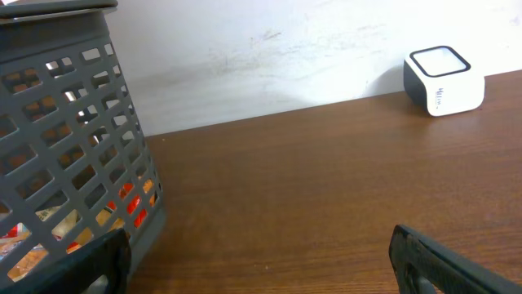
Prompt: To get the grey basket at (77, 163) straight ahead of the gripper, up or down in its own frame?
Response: Down

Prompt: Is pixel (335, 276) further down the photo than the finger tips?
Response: Yes

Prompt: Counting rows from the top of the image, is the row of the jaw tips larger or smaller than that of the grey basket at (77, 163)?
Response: Larger

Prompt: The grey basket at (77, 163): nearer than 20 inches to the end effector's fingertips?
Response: Yes

